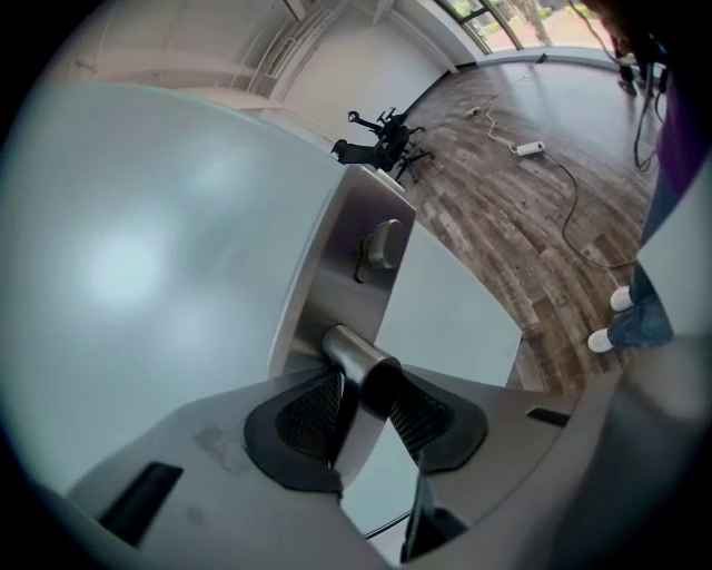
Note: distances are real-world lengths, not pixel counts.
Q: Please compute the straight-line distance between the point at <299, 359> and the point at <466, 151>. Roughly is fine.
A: approx. 223 centimeters
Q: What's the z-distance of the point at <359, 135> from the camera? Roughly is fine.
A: approx. 260 centimeters
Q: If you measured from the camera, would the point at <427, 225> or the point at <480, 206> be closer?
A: the point at <480, 206>
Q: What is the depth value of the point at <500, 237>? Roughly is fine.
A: approx. 89 centimeters
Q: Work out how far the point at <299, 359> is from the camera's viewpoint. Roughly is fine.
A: approx. 10 centimeters
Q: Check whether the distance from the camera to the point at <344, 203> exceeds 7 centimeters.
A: yes
